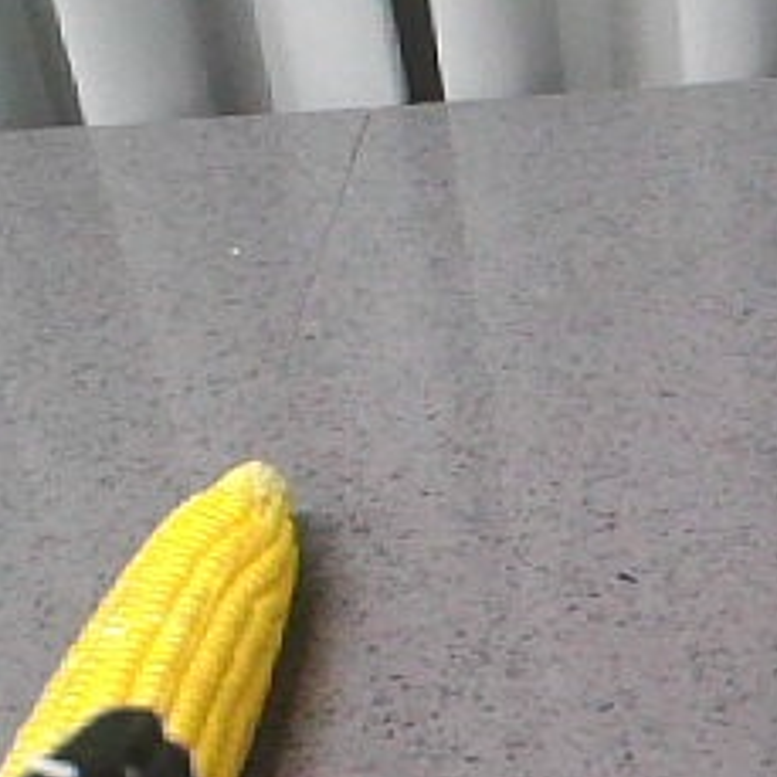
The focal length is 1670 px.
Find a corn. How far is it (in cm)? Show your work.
Pixel: (178, 642)
Edge pixels: (89, 622), (267, 689)
Size in the image = √((267 − 89)² + (689 − 622)²) = 190 px
True size ≈ 4.6 cm
Depth = focal length × true size ÷ size in the image = 1670 × 4.6 ÷ 190 = 40.4 cm
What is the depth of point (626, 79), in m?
0.815
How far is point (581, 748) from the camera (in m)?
0.424
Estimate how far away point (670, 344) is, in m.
0.589
